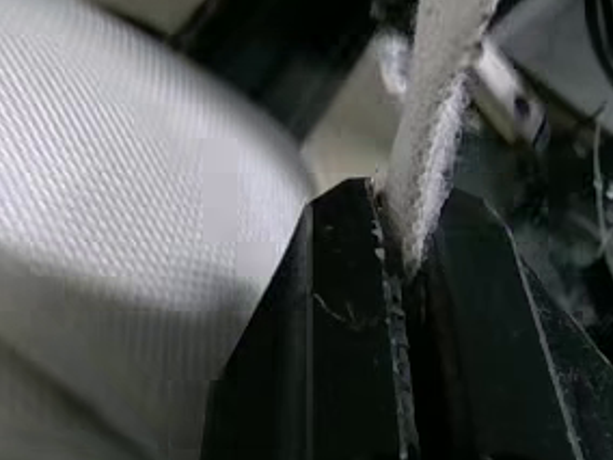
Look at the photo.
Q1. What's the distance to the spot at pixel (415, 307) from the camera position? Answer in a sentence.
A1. The depth at the spot at pixel (415, 307) is 7.5 centimetres.

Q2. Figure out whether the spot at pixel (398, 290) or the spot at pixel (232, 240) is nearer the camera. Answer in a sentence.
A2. Of the spot at pixel (232, 240) and the spot at pixel (398, 290), the lower depth value goes to the spot at pixel (398, 290).

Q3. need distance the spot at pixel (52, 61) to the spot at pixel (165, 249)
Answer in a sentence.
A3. As the crow flies, the spot at pixel (52, 61) to the spot at pixel (165, 249) is 2.9 centimetres.

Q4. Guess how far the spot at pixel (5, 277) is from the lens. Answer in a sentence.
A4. The distance from the camera to the spot at pixel (5, 277) comes out to 8.0 centimetres.

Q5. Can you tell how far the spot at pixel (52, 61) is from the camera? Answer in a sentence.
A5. The spot at pixel (52, 61) is at a depth of 10.2 centimetres.

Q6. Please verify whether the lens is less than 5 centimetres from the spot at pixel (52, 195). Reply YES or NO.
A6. NO

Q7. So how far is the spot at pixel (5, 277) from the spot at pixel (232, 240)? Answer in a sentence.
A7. In the real scene, the spot at pixel (5, 277) and the spot at pixel (232, 240) are separated by 3.0 centimetres, point to point.

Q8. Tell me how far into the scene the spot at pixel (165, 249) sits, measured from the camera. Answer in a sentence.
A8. The depth of the spot at pixel (165, 249) is 9.4 centimetres.

